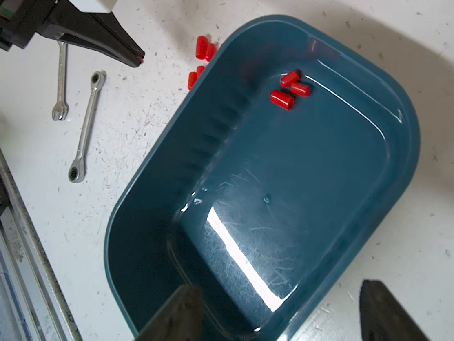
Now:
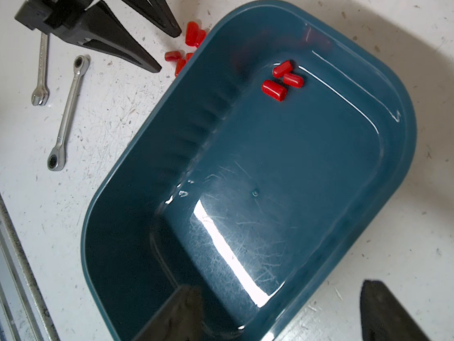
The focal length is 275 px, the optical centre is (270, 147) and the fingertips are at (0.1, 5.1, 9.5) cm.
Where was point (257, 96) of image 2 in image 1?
[266, 106]
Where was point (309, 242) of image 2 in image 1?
[320, 246]
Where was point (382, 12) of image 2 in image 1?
[385, 20]
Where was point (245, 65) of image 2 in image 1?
[254, 76]
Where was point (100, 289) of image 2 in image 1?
[123, 295]
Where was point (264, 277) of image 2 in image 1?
[278, 280]
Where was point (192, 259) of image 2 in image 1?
[208, 264]
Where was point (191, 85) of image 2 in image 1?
[203, 98]
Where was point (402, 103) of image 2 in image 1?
[405, 109]
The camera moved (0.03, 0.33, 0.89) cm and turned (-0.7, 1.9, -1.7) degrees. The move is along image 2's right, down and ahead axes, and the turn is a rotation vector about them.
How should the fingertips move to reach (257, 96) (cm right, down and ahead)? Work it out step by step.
Same point in image 1: (266, 106)
Lens distortion: small
With the camera's turn undone = (266, 106) rotated by (0.7, -1.9, 1.7) degrees = (258, 102)
Parallax in y = 102 - 96 = 6 px, too small to triangulate
Estimated depth ~ 25.2 cm
Right of the camera ~ -1.3 cm
Down from the camera ~ -4.3 cm
Offset = (right, down, depth) - fingertips = (-1.3, -4.3, 25.2) - (0.1, 5.1, 9.5) = (-1.4, -9.4, 15.7) cm
Between the fingers? no
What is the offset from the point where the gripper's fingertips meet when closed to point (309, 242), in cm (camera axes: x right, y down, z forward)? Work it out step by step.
Same point in image 1: (320, 246)
Lens distortion: small
With the camera's turn undone = (320, 246) rotated by (0.7, -1.9, 1.7) degrees = (308, 243)
Parallax in x = 308 - 309 = -1 px, too small to triangulate
Estimated depth ~ 21.5 cm
Right of the camera ~ 3.1 cm
Down from the camera ~ 6.9 cm
Offset = (right, down, depth) - fingertips = (3.1, 6.9, 21.5) - (0.1, 5.1, 9.5) = (3.0, 1.8, 12.0) cm
Between the fingers? no
